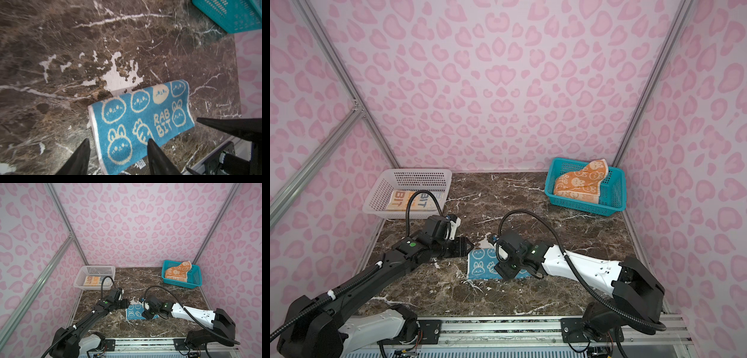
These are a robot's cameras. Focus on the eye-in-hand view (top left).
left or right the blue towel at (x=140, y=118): right
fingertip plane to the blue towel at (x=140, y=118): 10.3 cm
